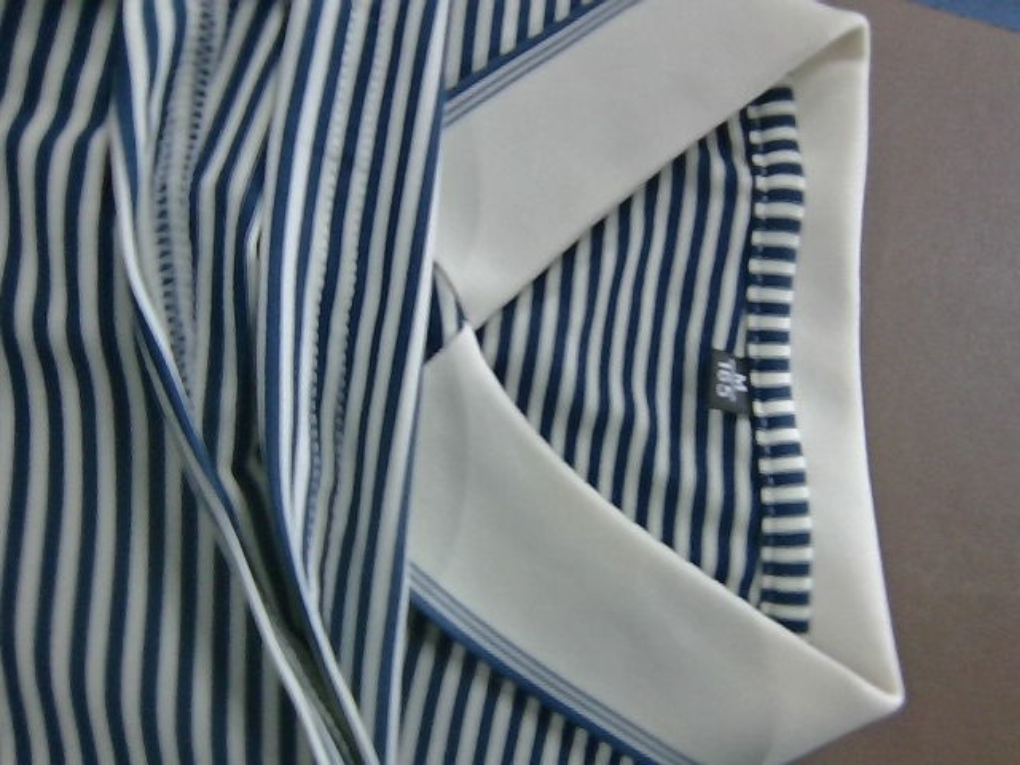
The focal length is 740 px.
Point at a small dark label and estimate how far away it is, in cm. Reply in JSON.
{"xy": [727, 386], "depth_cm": 17.2}
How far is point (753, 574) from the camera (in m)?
0.17
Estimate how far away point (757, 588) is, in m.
0.17
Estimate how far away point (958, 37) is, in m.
0.20
